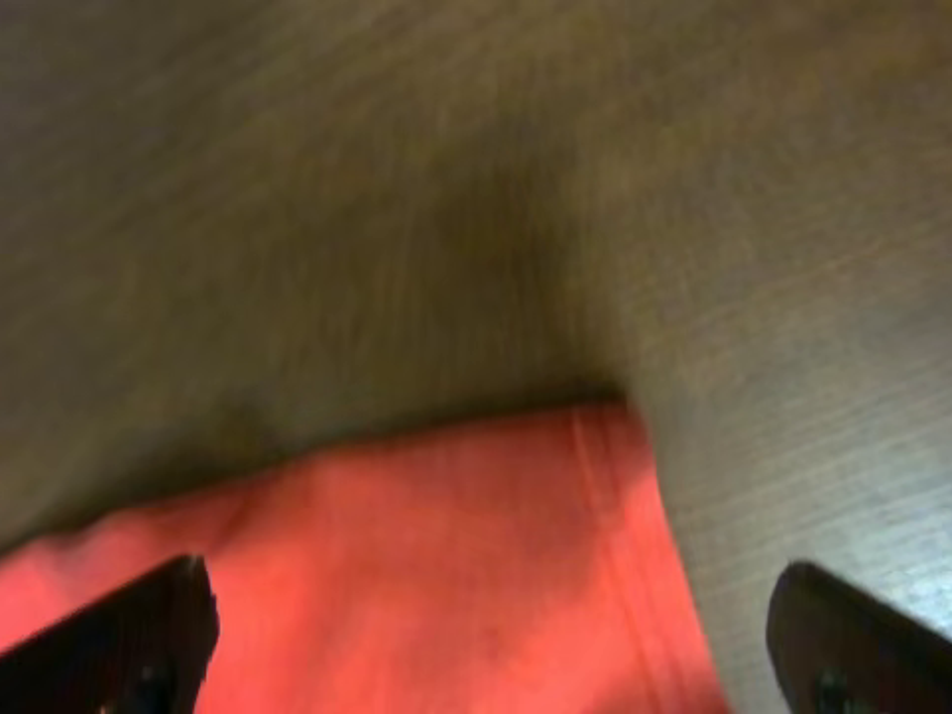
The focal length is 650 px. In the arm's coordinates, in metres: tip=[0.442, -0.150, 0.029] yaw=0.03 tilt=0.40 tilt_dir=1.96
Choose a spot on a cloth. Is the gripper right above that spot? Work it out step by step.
Cloth: at (443, 564)
Going straight down, the gripper lands at: (520, 509)
Offset right in the image ~ -0.017 m
Offset up in the image ~ -0.013 m
Image right, in the arm's axes = (cos(yaw), sin(yaw)) = (cos(0.03), sin(0.03)) = (1.000, 0.030)
Image up, in the arm's axes = (-sin(yaw), cos(yaw)) = (-0.030, 1.000)
Move = offset right * image right + offset up * image up = -0.017 * (1.000, 0.030) + (-0.013) * (-0.030, 1.000) = (-0.017, -0.014) m
Target = tip + move = (0.442, -0.150) + (-0.017, -0.014) = (0.425, -0.164) m
Distance to move = sqrt((-0.017)**2 + (-0.014)**2) = 0.022 m
Lined up (within 0.02 m)? 0.022 >= 0.02, so no
